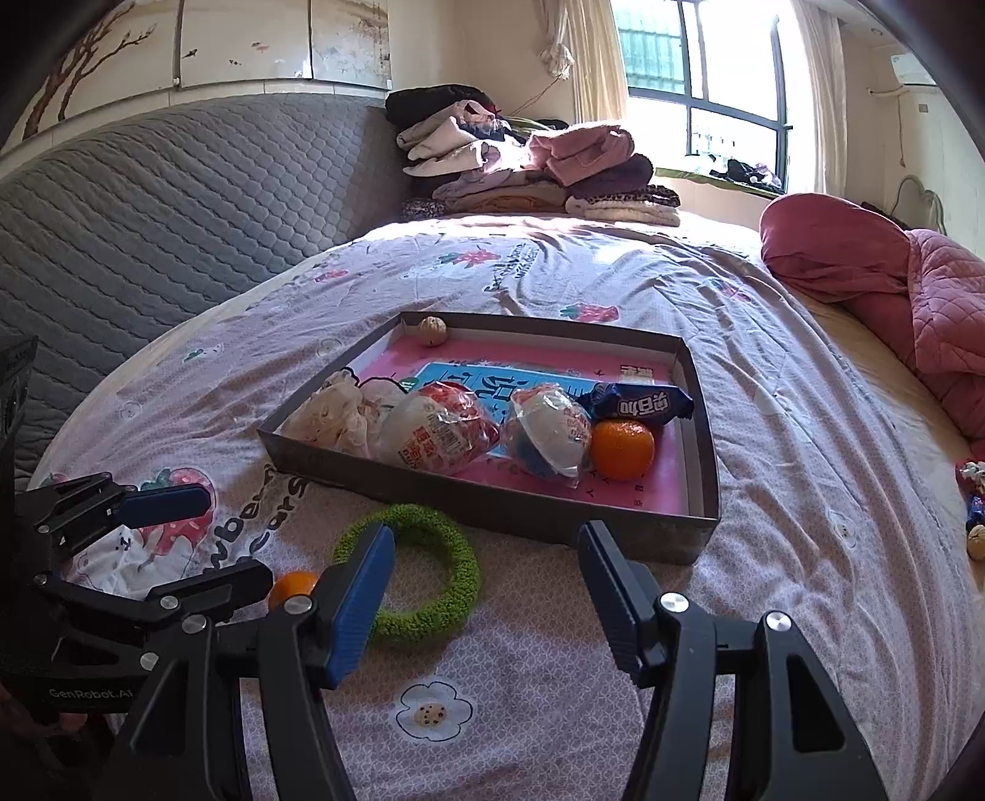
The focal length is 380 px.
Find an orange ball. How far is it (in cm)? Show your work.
Pixel: (623, 446)
Edge pixels: (621, 480), (624, 420)
Span in the image = √((624 - 621)² + (480 - 420)²) = 60 px
Actual span ≈ 3.5 cm
Distance from the camera = focal length × actual span / span in the image = 380 × 3.5 / 60 = 22.2 cm
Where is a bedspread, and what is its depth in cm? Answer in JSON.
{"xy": [555, 738], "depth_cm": 11.6}
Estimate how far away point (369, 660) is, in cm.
14.7
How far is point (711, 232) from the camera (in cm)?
93.8
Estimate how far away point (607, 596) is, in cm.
8.6
